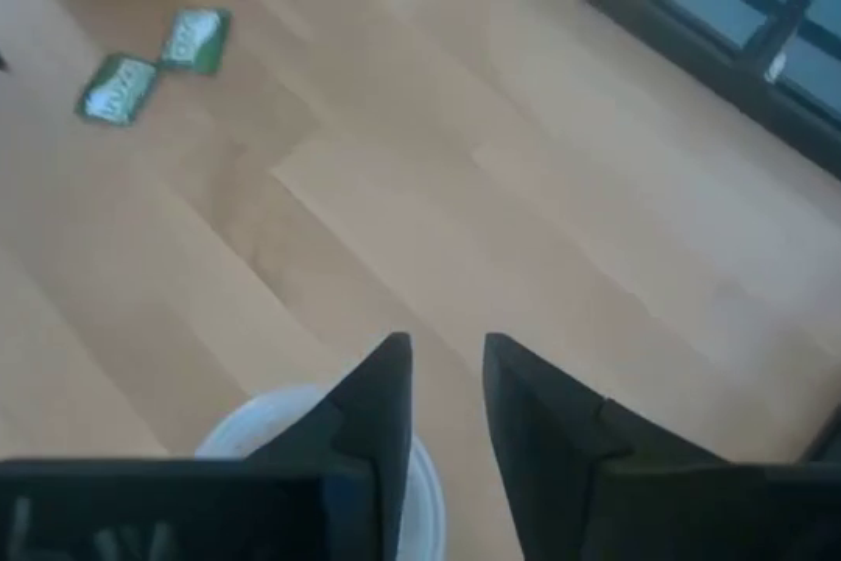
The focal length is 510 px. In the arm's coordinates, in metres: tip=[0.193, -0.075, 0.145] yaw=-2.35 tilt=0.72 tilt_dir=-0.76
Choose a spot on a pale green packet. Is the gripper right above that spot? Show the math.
Pale green packet: at (195, 44)
Spot straight below the gripper: (414, 424)
Gap right in the picture ≈ -0.141 m
Gap up in the picture ≈ 0.239 m
Picture right, in the arm's axes = (cos(yaw), sin(yaw)) = (cos(-2.35), sin(-2.35)) = (-0.703, -0.711)
Picture up, in the arm's axes = (-sin(yaw), cos(yaw)) = (0.711, -0.703)
Move = gap right × picture right + gap up × picture up = -0.141 × (-0.703, -0.711) + 0.239 × (0.711, -0.703) = (0.269, -0.068) m
New position = tip + move = (0.193, -0.075) + (0.269, -0.068) = (0.462, -0.143) m
Length of the move = √(0.269² + (-0.068)²) = 0.277 m
Lined up (within 0.02 m)? 0.277 ≥ 0.02, so no
